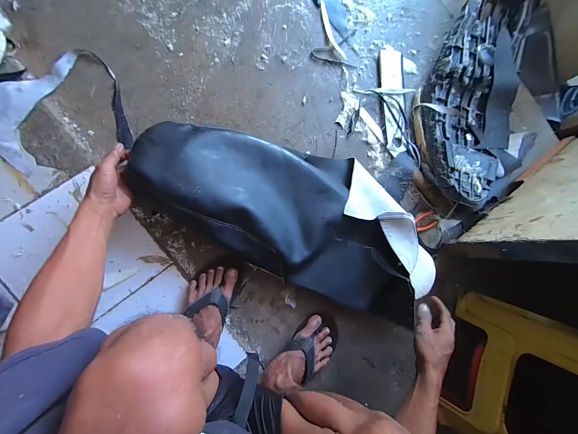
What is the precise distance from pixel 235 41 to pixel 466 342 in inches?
39.55

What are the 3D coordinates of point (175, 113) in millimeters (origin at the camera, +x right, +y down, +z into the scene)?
(-288, -264, 632)

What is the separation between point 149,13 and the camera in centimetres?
63.7

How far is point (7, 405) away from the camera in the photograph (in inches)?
7.51

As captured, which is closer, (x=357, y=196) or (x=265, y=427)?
(x=265, y=427)

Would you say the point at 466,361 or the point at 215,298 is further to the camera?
the point at 466,361

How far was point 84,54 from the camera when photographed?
605mm

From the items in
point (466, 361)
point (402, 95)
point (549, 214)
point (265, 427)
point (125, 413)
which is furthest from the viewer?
point (402, 95)

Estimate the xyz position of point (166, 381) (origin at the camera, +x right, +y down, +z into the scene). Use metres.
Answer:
(-0.094, 0.126, 0.190)

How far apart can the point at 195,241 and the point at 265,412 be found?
0.391 meters

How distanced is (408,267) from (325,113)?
1.503 feet

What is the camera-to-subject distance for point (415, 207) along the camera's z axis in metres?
0.724

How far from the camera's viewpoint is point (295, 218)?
58.6cm

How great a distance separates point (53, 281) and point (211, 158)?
32.1cm

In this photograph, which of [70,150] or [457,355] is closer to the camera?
[70,150]

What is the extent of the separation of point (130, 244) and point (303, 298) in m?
0.446

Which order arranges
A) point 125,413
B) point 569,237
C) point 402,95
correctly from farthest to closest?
1. point 402,95
2. point 569,237
3. point 125,413

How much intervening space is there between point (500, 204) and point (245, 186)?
71.7 centimetres

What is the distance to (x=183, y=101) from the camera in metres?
0.638

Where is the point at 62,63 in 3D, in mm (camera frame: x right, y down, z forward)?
(-536, -363, 590)

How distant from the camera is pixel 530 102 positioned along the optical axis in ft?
2.588

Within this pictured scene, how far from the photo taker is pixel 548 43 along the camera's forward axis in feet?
2.814

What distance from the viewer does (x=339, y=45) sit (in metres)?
0.720
